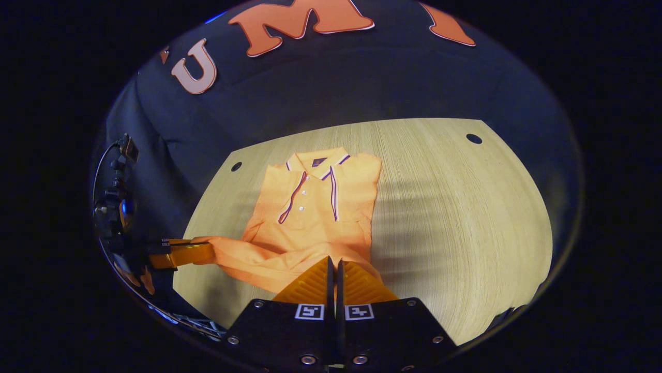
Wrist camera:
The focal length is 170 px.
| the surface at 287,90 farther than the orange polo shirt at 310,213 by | 8.6 centimetres |
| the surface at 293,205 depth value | 35.0 centimetres |
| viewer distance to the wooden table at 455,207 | 25.2 centimetres |
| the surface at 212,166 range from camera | 67.6 centimetres |
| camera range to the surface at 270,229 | 32.2 centimetres |
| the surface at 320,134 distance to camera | 53.2 centimetres |
